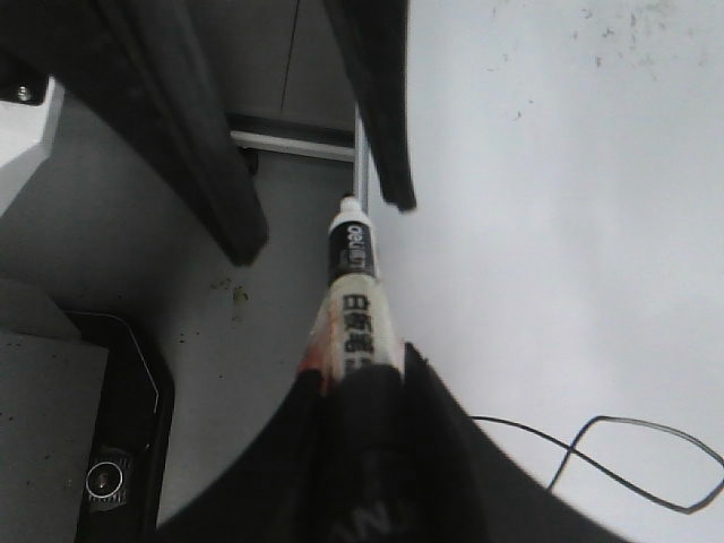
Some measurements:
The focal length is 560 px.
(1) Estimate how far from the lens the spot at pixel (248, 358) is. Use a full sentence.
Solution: The z-distance from the camera to the spot at pixel (248, 358) is 109.1 cm.
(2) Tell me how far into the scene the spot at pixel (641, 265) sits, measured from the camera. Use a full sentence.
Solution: The spot at pixel (641, 265) appears at a camera distance of 32.1 cm.
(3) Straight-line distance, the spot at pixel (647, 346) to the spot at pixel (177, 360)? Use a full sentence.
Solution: The 3D distance between the spot at pixel (647, 346) and the spot at pixel (177, 360) comes to 91.6 cm.
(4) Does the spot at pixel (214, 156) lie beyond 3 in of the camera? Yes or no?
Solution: Yes.
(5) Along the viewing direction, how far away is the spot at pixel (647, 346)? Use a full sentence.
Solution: From the viewpoint of this photo, the spot at pixel (647, 346) is 30.8 cm away.
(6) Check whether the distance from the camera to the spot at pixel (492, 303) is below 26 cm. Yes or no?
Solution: No.
